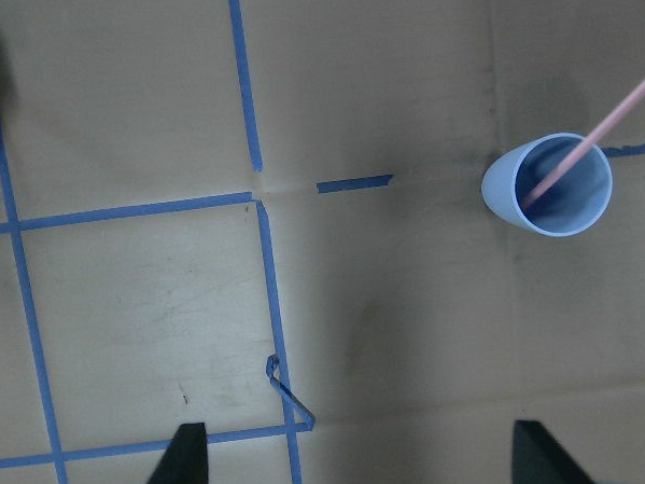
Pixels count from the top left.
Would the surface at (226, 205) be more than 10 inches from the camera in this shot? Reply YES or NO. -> YES
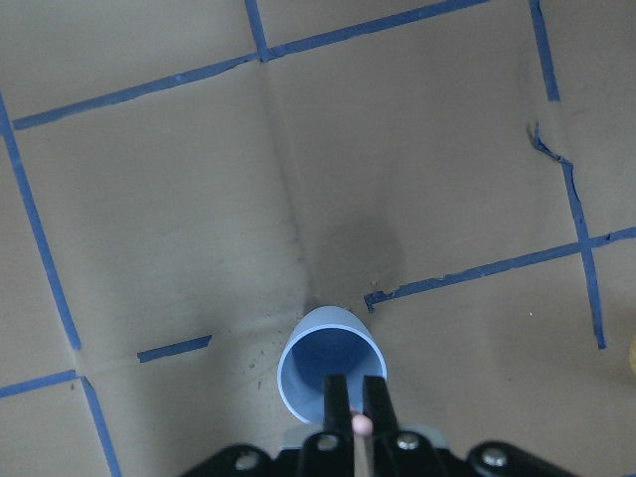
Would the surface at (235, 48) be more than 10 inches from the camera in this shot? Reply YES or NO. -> YES
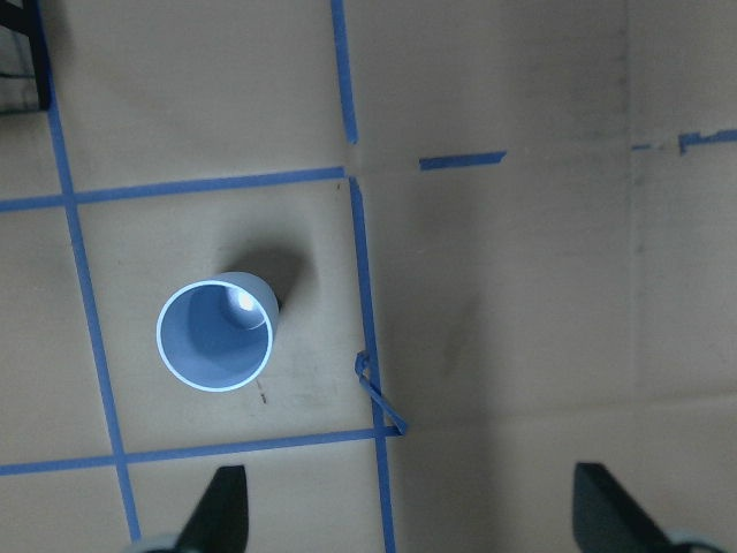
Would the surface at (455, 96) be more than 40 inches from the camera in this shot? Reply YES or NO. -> NO
